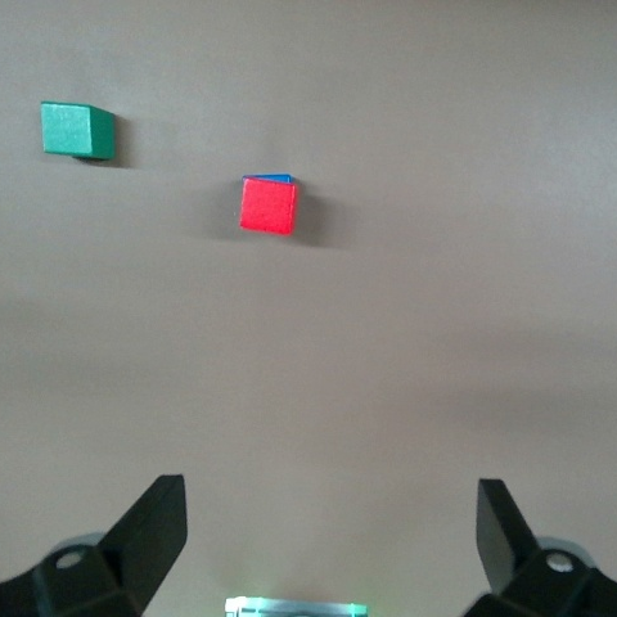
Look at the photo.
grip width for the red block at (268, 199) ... 52 millimeters
